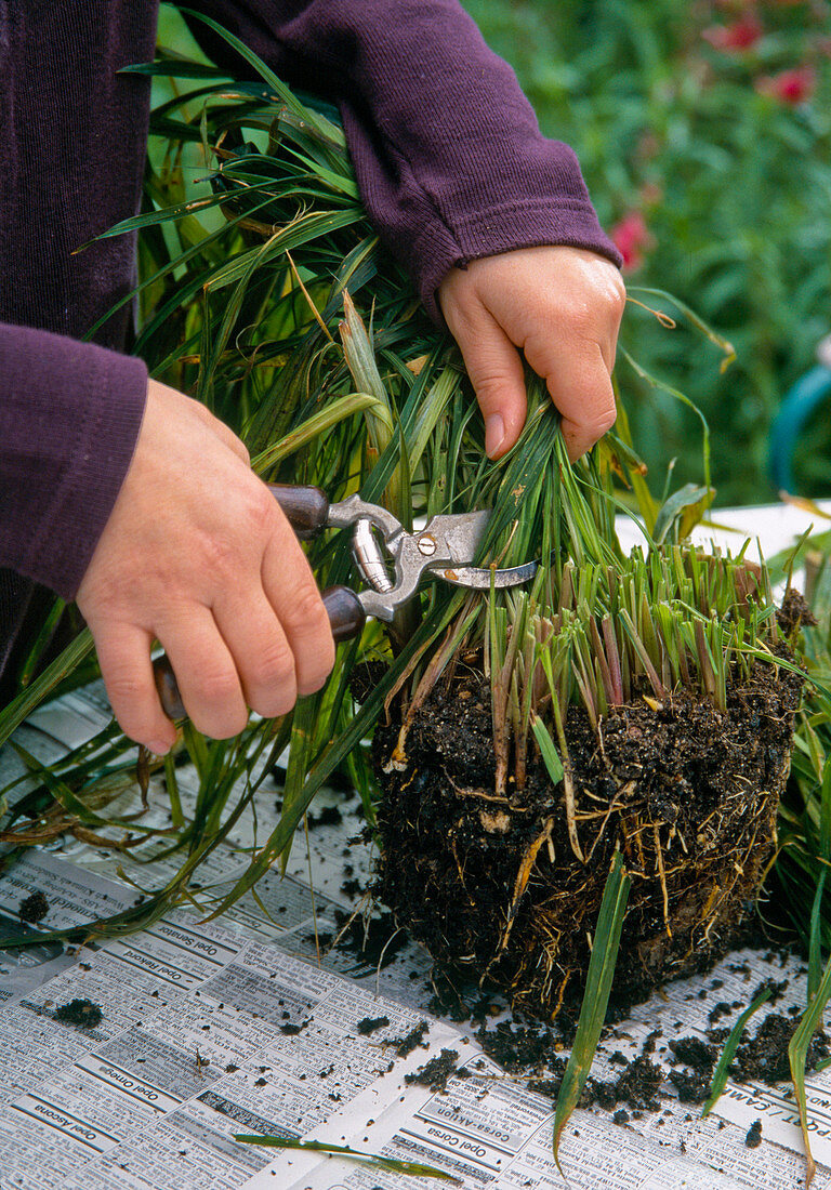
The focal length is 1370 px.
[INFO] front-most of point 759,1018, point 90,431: point 90,431
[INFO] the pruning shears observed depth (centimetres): 62.5
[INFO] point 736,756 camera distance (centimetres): 62.9
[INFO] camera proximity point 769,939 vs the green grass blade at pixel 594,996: green grass blade at pixel 594,996
